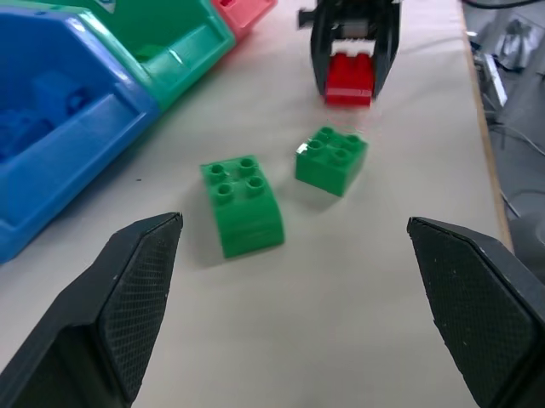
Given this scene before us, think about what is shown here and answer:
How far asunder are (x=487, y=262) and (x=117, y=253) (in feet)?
0.25

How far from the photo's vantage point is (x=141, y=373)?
72 millimetres

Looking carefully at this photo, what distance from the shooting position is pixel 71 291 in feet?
0.20

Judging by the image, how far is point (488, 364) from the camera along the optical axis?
0.216 ft

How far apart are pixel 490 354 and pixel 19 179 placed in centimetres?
17.8

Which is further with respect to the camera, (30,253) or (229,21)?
(229,21)

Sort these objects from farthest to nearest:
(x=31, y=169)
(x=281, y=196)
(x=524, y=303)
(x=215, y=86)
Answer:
(x=215, y=86) > (x=281, y=196) > (x=31, y=169) > (x=524, y=303)

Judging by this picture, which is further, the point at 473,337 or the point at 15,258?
the point at 15,258

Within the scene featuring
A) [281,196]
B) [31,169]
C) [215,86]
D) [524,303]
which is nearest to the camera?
[524,303]

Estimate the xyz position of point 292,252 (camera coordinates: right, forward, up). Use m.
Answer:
(0.010, 0.167, -0.023)

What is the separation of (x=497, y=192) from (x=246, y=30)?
0.25m

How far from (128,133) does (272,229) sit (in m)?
0.10

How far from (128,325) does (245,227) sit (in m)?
0.10

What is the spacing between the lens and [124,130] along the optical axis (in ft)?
0.61

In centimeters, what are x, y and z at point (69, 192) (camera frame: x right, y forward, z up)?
(-9.7, 15.8, 0.6)

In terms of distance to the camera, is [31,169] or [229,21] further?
[229,21]

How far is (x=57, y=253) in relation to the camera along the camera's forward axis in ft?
0.55

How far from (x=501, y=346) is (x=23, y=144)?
9.77 inches

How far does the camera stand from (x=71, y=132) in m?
0.17

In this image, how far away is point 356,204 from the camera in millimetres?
189

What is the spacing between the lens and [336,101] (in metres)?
0.25

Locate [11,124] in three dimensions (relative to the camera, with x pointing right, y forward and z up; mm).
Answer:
(-169, 214, 53)

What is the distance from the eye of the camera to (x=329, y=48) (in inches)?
9.39
